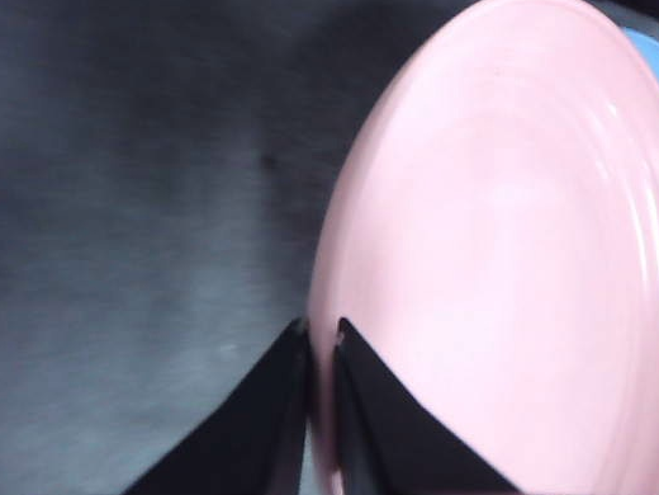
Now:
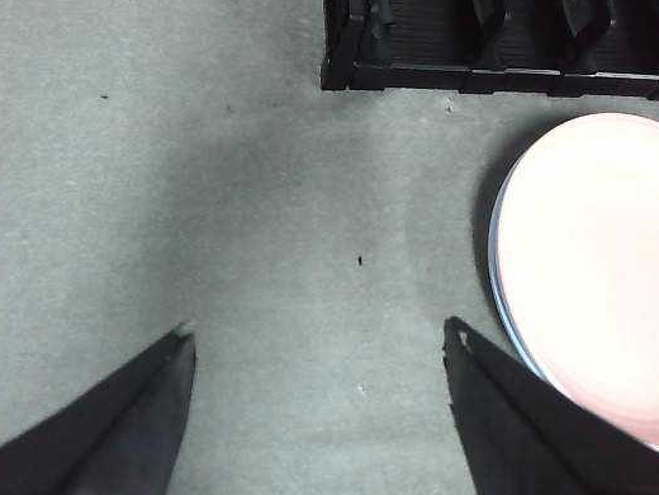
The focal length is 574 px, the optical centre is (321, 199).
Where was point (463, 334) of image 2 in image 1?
on the gripper
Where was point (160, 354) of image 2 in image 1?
on the gripper
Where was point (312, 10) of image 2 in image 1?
out of view
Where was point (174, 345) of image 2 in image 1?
on the gripper
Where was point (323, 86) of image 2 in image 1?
out of view
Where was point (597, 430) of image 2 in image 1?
on the gripper
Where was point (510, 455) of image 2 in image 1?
on the gripper
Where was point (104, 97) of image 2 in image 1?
out of view
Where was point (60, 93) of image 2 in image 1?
out of view
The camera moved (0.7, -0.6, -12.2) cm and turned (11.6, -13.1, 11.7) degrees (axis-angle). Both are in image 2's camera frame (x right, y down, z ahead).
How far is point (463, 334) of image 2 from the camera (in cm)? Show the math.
Same point in image 1: it moves with the camera, so can't triangulate
Depth ≈ 11.1 cm
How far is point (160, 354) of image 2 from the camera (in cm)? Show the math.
Same point in image 1: it moves with the camera, so can't triangulate
Depth ≈ 10.5 cm
